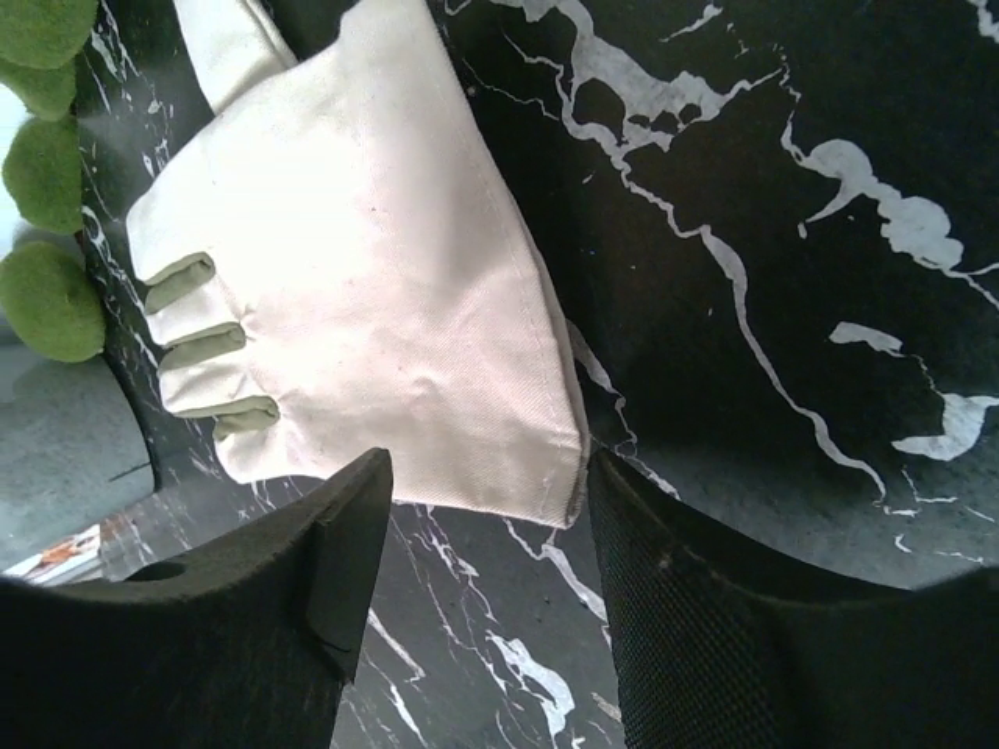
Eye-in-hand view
[request] The gripper tips — how far from the cream glove in cm? Just the number.
[reply] 6.2
